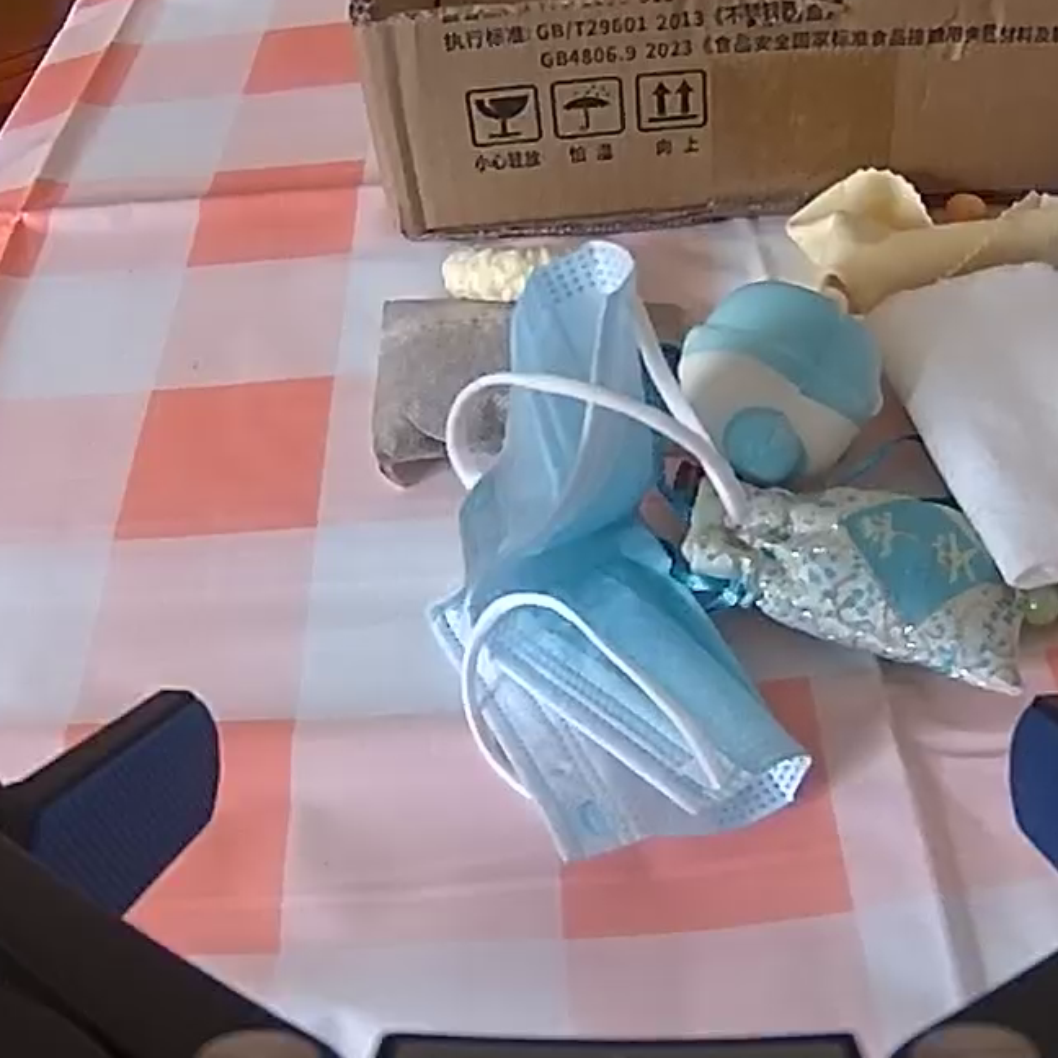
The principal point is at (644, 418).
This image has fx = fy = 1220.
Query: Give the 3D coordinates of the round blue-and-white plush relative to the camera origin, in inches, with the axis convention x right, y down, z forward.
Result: (1.4, -0.4, 10.7)
